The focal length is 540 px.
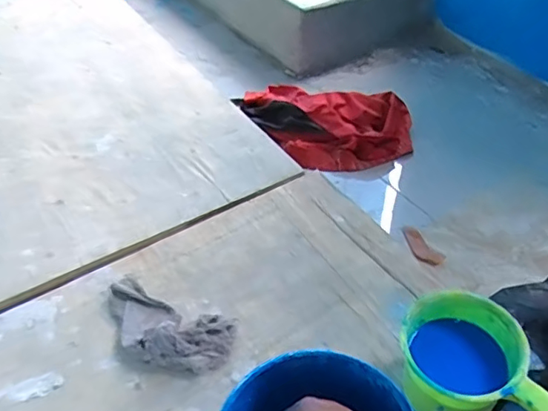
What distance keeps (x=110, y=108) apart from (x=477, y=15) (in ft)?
2.884

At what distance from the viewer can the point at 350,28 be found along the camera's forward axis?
1.311 m

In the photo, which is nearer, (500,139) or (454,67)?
(500,139)

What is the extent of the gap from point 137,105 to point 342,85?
1.656 ft

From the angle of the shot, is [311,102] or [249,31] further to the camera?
[249,31]

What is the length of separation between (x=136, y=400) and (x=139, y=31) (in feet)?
2.880

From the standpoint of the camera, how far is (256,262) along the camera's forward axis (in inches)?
31.70

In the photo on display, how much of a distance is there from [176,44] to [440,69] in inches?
26.35

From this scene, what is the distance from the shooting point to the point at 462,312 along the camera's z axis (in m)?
0.635

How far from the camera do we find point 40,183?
91.0 cm

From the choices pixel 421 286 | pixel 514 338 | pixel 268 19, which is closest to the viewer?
pixel 514 338

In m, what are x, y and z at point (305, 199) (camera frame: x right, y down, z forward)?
(0.052, -0.010, 0.898)

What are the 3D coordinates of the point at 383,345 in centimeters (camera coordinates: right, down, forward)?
(14.4, 18.3, 70.4)

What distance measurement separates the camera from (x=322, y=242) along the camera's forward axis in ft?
2.736

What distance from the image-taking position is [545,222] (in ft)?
3.179

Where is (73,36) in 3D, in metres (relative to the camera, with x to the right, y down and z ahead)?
(-0.452, -0.381, 1.247)

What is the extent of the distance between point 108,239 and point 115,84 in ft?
1.376

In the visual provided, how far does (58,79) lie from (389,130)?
2.269 feet

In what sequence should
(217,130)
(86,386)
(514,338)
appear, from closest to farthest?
(514,338) < (86,386) < (217,130)

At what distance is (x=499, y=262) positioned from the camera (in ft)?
2.971

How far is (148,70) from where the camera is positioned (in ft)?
3.771

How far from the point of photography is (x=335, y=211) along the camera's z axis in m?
0.874

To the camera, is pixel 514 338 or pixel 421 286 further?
pixel 421 286
